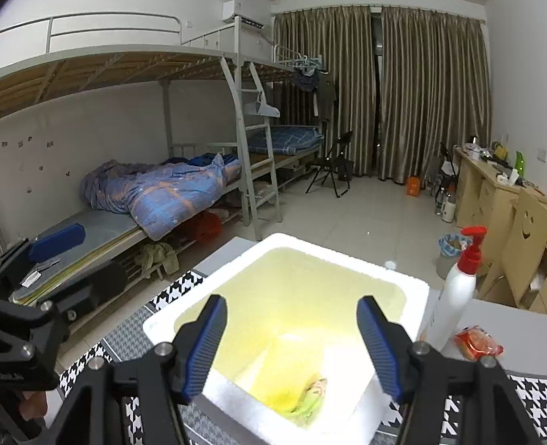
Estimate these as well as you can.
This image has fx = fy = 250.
- Is the red packet at less than 50 centimeters from the camera?
- yes
- Find a white box. Give the pixel, then the depth in centimeters.
- (413, 295), 18 centimeters
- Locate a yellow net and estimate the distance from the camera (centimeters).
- not in this picture
- Which is the more distant of the bottle at pixel (458, 295) and pixel (360, 31)?
- pixel (360, 31)
